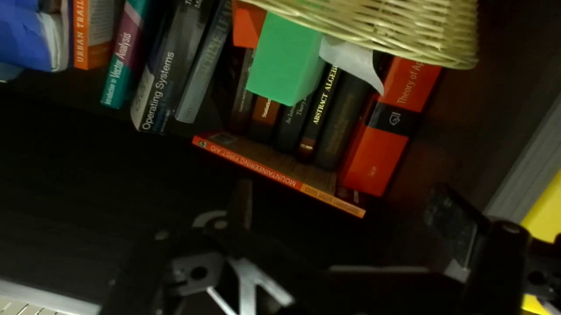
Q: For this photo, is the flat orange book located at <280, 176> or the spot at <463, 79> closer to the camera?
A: The spot at <463, 79>.
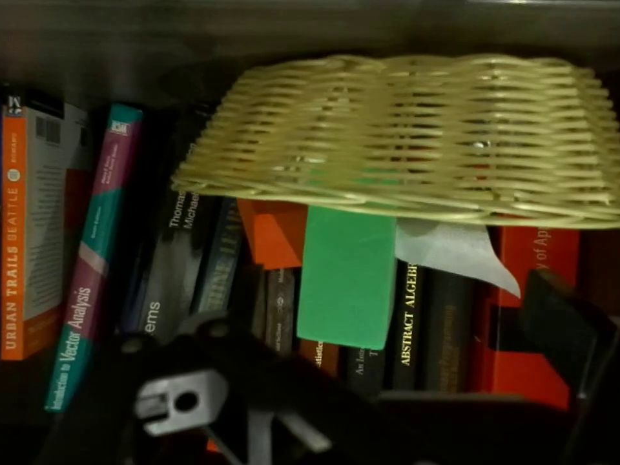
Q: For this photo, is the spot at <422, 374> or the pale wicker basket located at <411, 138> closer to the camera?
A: The pale wicker basket located at <411, 138>.
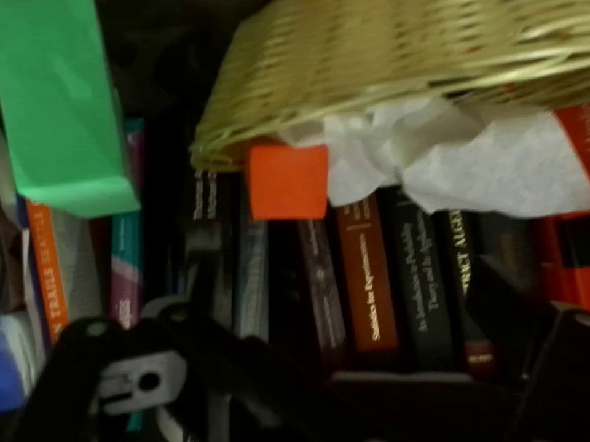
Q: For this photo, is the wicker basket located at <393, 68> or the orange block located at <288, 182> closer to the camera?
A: The wicker basket.
